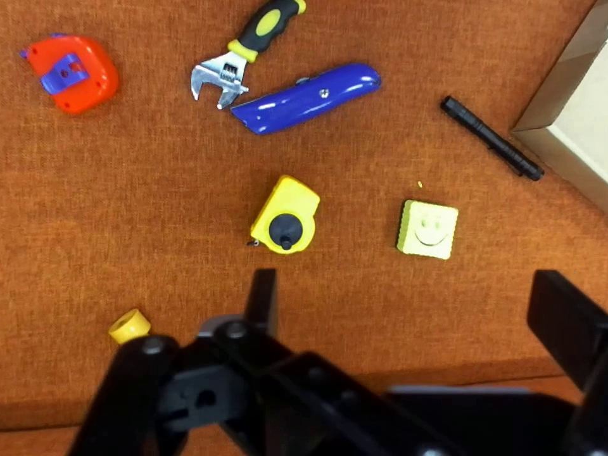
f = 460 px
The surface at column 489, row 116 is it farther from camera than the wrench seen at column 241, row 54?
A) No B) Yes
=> B)
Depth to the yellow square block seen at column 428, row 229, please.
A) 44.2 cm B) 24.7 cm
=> A)
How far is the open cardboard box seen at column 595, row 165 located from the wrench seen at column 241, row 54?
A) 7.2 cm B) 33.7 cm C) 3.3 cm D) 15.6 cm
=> B)
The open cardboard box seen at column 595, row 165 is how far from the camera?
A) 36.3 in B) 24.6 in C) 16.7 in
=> C)
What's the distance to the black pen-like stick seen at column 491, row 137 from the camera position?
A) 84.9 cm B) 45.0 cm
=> B)
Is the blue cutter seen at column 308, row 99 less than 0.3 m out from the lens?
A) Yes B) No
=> B)
